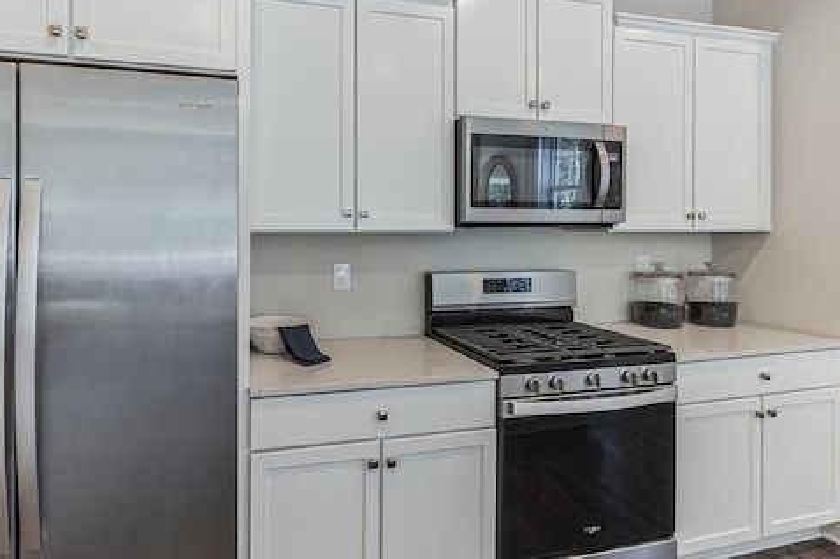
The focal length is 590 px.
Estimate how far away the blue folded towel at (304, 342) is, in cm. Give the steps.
Edge pixels: (278, 327), (331, 360)
True size ≈ 22.1 cm
Size in the image = √((331 − 278)² + (360 − 327)²) = 62 px
Distance from the camera = focal length × true size / size in the image = 590 × 22.1 / 62 = 210.3 cm
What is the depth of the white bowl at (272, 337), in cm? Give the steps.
Edge pixels: (248, 323), (311, 323)
True size ≈ 23.2 cm
Size in the image = 311 − 248 = 63 px
Distance from the camera = focal length × true size / size in the image = 590 × 23.2 / 63 = 217.3 cm
